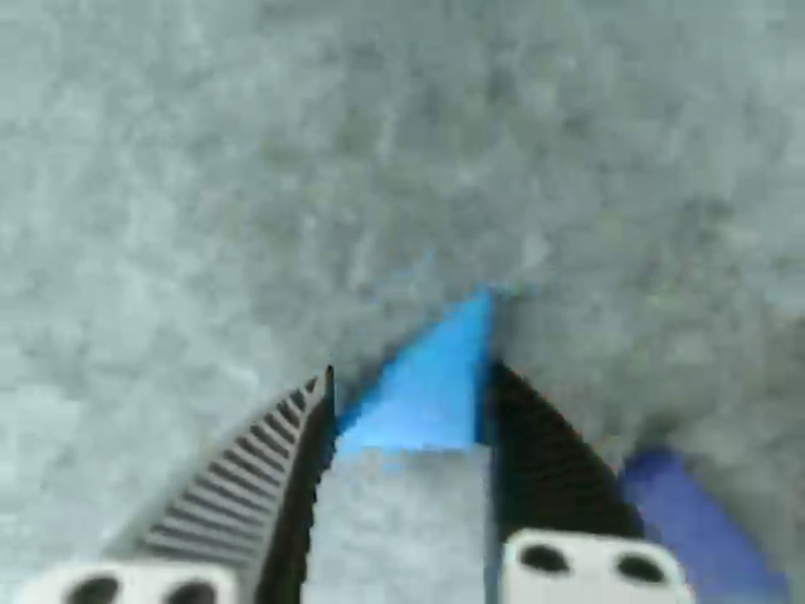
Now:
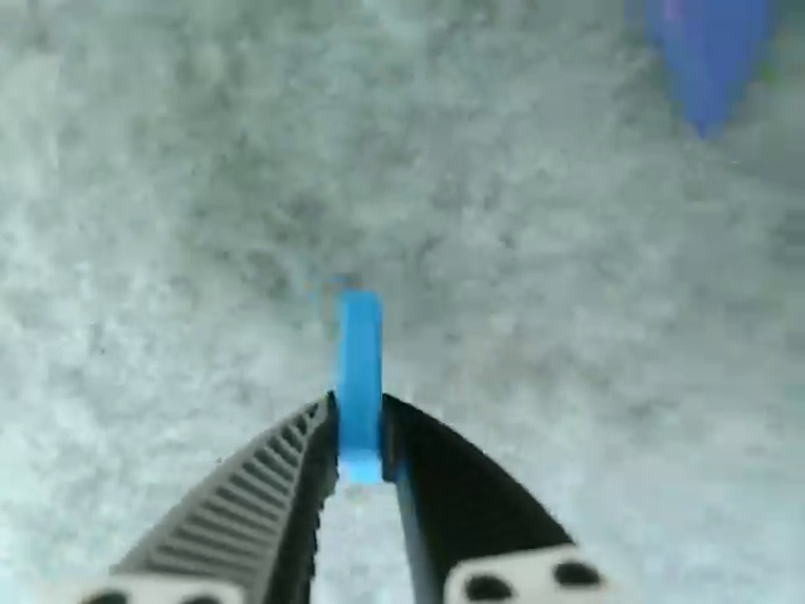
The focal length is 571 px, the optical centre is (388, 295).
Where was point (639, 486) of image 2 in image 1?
out of view
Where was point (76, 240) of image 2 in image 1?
[30, 517]
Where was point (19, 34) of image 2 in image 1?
[58, 362]
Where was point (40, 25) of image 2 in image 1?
[82, 364]
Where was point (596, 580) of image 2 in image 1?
on the gripper
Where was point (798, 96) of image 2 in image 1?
out of view
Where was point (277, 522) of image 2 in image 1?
on the gripper
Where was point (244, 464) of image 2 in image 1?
on the gripper
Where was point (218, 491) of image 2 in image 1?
on the gripper
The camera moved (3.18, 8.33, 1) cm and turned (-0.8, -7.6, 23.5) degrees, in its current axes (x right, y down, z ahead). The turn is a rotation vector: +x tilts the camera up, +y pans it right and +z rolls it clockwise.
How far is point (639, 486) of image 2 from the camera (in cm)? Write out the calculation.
Match in image 1: out of view, so can't triangulate
Depth by eye: about 13.7 cm
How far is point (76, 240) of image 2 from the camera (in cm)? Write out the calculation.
Match in image 1: (30, 517)
Lens distortion: small
Corrected for the turn = (30, 517) rotated by (0.8, 7.6, -23.5) degrees = (234, 597)
Shift in y = 597 - 240 = 357 px
Pixels from centre = 597 - 295 = 302 px
Depth = (focal length * move down - pixels from centre * move ahead) / shift = (571 * 8.33 - 302 * 1) / 357 = (4756.43 - 302) / 357 = 4454.43 / 357 = 12.5 cm
